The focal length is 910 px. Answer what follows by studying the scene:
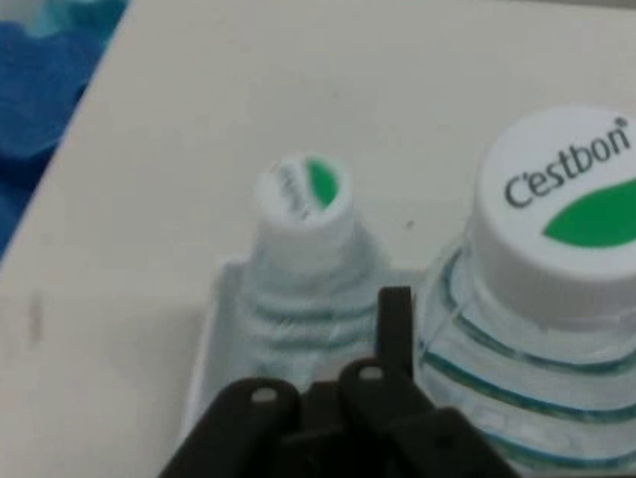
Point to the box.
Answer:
(215, 326)

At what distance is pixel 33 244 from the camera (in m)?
0.541

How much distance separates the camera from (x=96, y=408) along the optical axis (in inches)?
18.60

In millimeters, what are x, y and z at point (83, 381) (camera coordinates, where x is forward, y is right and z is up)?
(483, -120, -73)

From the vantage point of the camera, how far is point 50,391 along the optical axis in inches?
18.92

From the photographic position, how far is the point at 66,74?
66.7 centimetres

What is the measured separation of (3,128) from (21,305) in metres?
0.173

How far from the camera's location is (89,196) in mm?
560

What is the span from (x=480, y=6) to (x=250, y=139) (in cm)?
20.1

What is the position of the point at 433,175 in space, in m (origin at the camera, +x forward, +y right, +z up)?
(0.549, 0.070, 0.039)

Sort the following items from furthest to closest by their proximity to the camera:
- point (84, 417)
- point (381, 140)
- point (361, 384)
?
point (381, 140), point (84, 417), point (361, 384)

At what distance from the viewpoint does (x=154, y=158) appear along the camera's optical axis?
0.575 metres

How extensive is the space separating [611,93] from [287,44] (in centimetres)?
22.2

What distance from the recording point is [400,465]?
0.378 feet

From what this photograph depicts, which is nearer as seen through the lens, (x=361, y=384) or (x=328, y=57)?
(x=361, y=384)

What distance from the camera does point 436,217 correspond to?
0.529 m

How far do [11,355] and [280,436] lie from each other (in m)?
0.394

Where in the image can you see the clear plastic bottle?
(558, 343)
